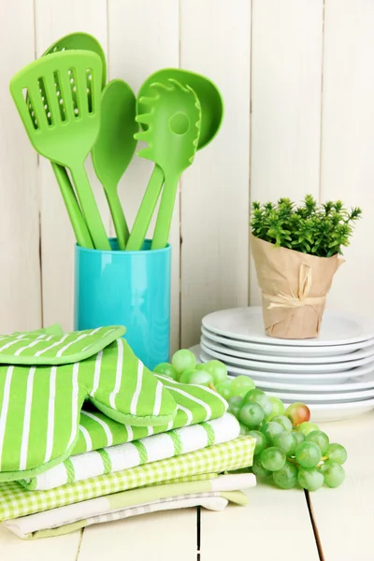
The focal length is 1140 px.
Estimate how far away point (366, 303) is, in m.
1.643
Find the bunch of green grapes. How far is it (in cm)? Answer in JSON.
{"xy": [268, 427], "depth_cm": 118.0}
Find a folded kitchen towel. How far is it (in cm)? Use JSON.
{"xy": [127, 511], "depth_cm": 109.7}
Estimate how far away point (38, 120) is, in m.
1.401
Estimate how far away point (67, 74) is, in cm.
137.8
